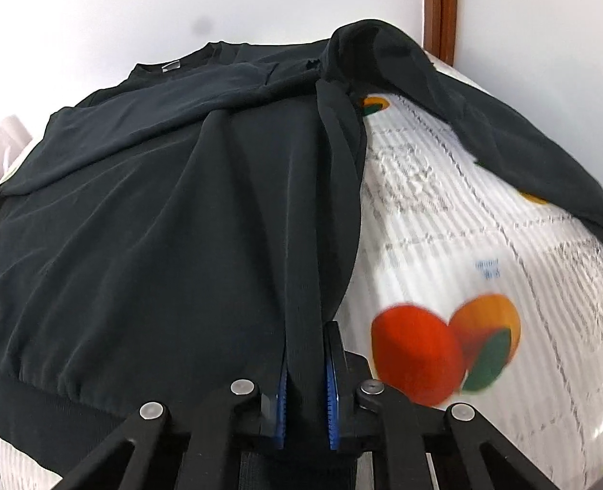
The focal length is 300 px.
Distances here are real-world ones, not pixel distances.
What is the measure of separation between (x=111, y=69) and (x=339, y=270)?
644 mm

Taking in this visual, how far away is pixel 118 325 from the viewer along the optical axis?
0.12 m

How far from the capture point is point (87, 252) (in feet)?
0.52

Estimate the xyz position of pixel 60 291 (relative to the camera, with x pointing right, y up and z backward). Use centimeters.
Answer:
(-15.6, -2.9, -14.2)

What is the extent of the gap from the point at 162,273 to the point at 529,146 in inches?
11.31

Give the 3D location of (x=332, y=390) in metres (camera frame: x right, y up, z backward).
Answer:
(0.009, -0.041, -0.077)

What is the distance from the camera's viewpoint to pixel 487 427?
0.05 metres

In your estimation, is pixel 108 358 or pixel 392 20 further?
pixel 392 20

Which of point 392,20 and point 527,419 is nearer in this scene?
point 527,419

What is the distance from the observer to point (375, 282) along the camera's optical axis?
0.464 feet

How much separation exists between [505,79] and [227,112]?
0.42 meters

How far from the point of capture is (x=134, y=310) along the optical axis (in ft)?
0.42

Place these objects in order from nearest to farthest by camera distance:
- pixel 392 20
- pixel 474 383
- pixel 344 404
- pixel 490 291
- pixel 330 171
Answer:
pixel 344 404 < pixel 474 383 < pixel 490 291 < pixel 330 171 < pixel 392 20

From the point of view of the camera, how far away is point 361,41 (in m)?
0.23

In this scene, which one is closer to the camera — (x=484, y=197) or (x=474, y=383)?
(x=474, y=383)

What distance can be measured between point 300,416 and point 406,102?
0.29m

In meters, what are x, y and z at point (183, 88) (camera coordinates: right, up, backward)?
(-0.144, 0.191, -0.303)

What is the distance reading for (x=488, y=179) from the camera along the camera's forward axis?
0.596 feet

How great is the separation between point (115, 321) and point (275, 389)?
0.328 feet

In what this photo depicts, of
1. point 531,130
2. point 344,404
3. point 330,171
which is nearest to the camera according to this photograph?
point 344,404

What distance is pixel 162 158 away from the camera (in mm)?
209

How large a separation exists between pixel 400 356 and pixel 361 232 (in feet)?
0.24

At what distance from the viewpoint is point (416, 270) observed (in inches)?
5.61
